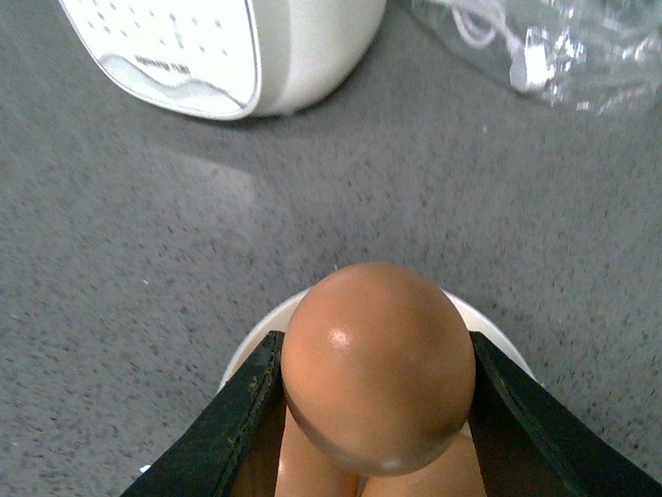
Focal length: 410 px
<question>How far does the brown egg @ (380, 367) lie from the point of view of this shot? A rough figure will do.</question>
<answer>approximately 8 centimetres</answer>
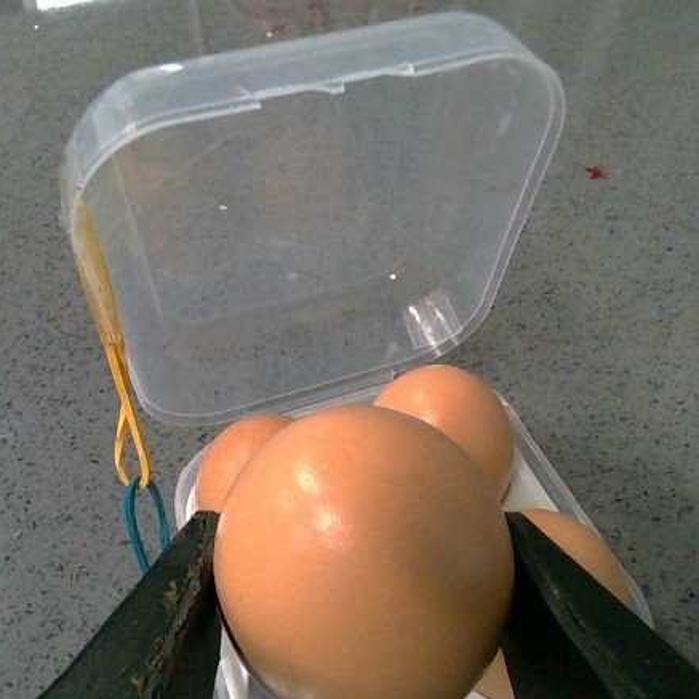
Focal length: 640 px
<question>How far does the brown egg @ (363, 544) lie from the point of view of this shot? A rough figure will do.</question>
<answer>approximately 7 centimetres</answer>
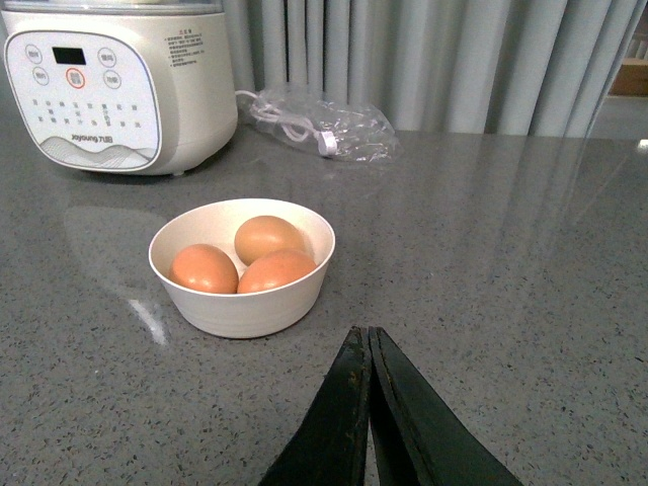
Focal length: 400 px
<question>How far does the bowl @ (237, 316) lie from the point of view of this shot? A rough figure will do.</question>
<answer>approximately 23 centimetres</answer>
